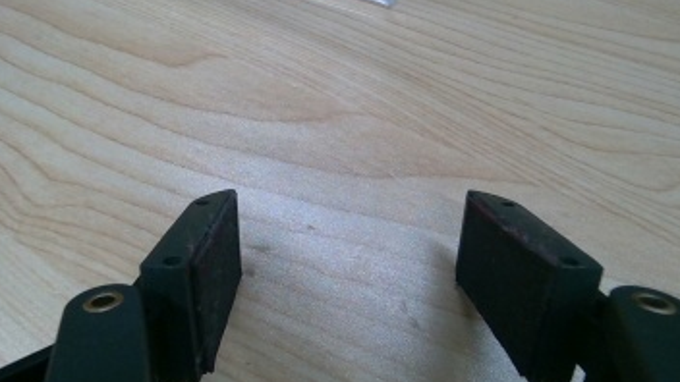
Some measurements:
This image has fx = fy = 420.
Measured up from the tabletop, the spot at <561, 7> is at 0 mm.
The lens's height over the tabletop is 104 mm.
